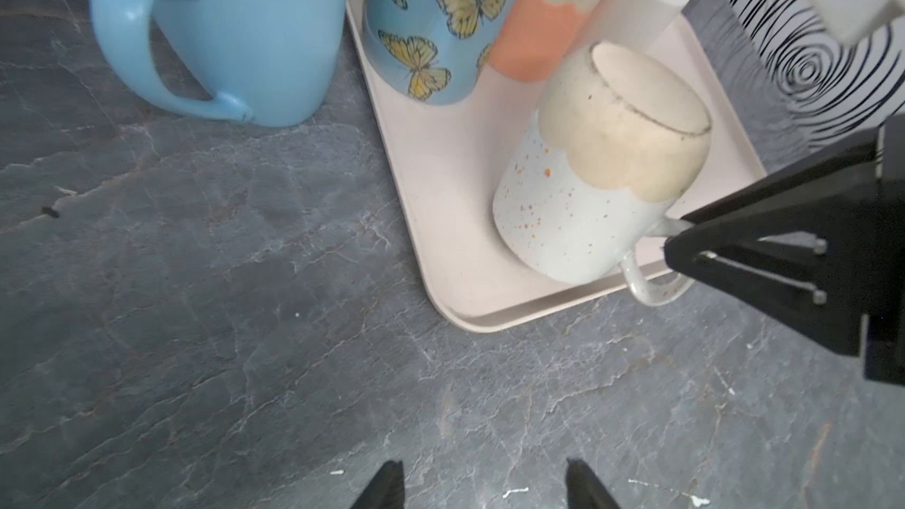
To push the light blue mug at (x=246, y=33) toward the orange mug at (x=536, y=46), should I put my hand on the left or right side of the light blue mug at (x=246, y=33), as seen from the camera? left
Would sliding the light blue mug at (x=246, y=33) a little rightward in the image bring it nearer to the butterfly mug at (x=437, y=23)? yes
If the orange mug at (x=536, y=46) were moved to exactly where the light blue mug at (x=246, y=33) is, would it look bigger in the photo? yes
If the light blue mug at (x=246, y=33) were perfectly sharp in this shot, would any blur on the orange mug at (x=536, y=46) come from it being in front of the focus or behind the focus? behind the focus
